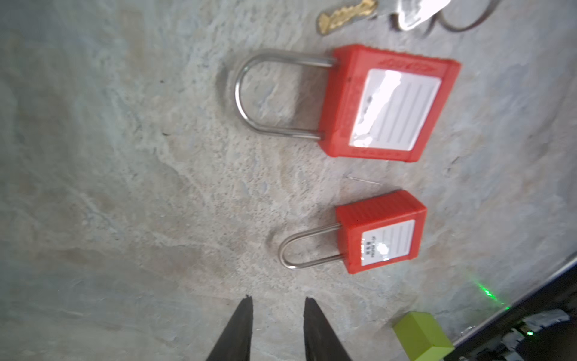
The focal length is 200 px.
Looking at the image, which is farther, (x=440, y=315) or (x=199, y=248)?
(x=440, y=315)

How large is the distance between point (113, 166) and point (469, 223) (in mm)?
230

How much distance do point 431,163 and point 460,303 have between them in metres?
0.178

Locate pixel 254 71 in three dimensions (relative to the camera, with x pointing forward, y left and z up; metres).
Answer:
(0.086, 0.010, 0.048)

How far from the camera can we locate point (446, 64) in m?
0.075

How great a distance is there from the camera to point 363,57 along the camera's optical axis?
71 millimetres

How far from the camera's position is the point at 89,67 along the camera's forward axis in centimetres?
7.9

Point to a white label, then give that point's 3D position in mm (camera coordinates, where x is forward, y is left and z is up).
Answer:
[381, 232], at (116, -59, -22)

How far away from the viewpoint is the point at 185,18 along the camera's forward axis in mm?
75

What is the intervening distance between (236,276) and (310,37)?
14.0 centimetres

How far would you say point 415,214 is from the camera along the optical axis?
112mm

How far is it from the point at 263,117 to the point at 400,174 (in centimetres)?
8.8

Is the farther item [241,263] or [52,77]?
[241,263]

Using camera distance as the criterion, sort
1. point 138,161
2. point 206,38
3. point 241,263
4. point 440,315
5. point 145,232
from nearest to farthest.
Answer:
1. point 206,38
2. point 138,161
3. point 145,232
4. point 241,263
5. point 440,315

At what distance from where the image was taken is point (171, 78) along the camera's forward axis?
0.276 feet

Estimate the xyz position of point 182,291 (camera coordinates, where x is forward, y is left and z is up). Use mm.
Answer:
(149, 71, -69)

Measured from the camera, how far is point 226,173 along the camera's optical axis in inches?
4.23

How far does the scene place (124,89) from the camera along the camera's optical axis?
84 millimetres
